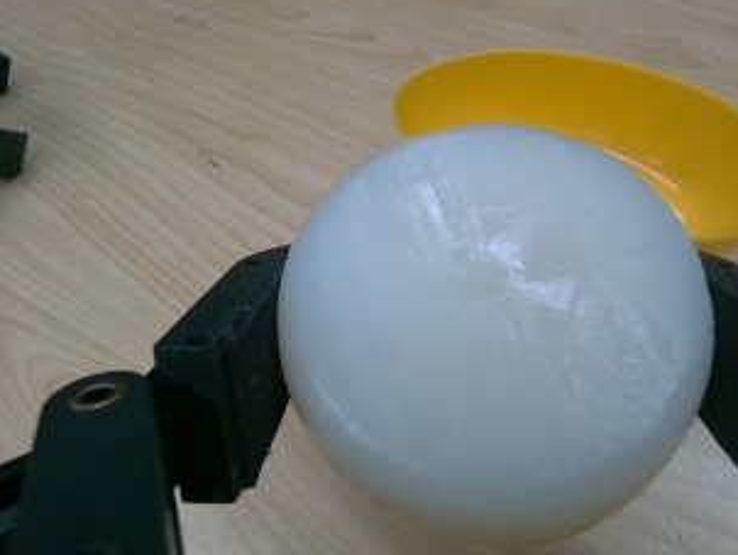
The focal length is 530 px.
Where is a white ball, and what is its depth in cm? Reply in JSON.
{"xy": [497, 338], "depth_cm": 7.0}
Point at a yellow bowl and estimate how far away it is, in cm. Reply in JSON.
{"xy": [702, 152], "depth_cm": 18.1}
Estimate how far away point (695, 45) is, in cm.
27.6
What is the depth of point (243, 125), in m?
0.265
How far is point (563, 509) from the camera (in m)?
0.066
